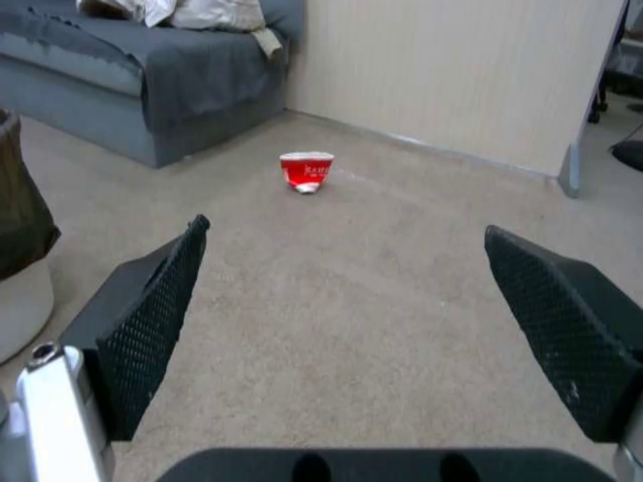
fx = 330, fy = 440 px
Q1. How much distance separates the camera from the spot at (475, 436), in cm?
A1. 45.1 centimetres

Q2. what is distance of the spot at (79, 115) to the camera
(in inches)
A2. 44.3 inches

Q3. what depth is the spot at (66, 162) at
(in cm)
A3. 102.6 centimetres

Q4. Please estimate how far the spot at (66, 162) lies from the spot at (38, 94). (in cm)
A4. 37.2 centimetres

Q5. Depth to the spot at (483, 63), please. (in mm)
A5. 1218 millimetres

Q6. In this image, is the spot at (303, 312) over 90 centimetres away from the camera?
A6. No

